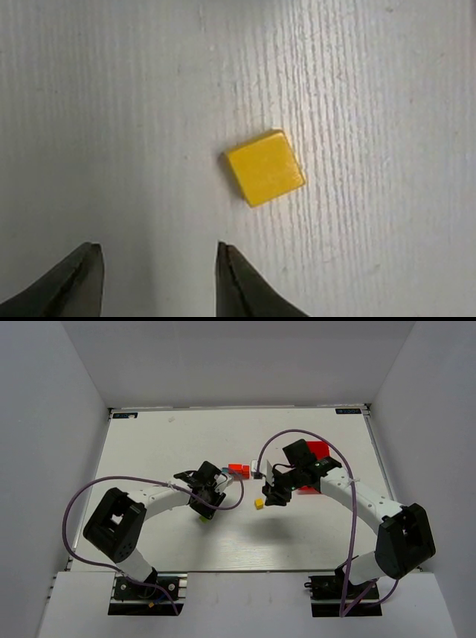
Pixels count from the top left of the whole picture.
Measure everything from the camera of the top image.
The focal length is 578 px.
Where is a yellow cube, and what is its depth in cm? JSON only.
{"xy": [265, 169], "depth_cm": 23.4}
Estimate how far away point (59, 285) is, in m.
0.11
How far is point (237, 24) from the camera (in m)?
0.25
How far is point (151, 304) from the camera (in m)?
0.26
